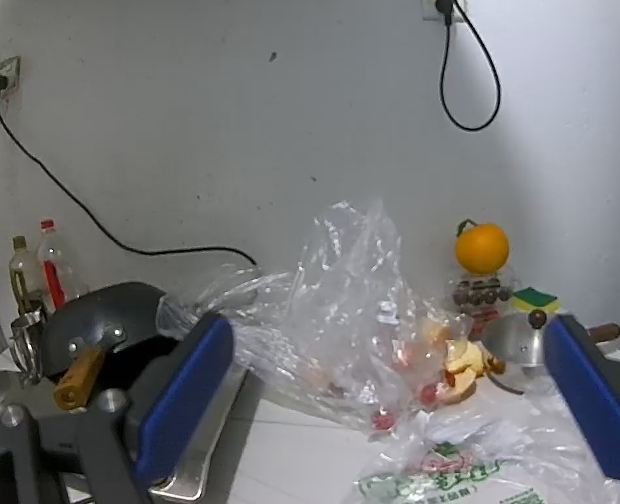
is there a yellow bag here no
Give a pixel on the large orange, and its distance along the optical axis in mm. x=481, y=245, 625 millimetres
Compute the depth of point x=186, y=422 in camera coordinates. about 90 millimetres
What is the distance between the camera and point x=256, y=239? about 768 millimetres
